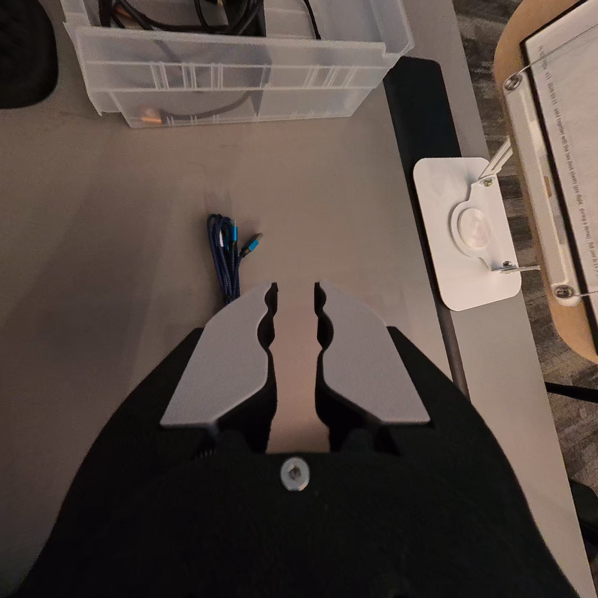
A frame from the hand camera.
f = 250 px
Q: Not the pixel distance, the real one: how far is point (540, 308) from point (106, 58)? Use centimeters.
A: ~203.3 cm
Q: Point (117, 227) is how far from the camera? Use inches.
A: 9.6 in from the camera.
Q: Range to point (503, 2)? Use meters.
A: I'd say 1.709 m.
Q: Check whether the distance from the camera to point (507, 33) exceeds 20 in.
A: No
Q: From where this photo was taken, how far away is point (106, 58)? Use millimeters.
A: Approximately 179 mm.
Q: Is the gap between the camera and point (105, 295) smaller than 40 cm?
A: Yes
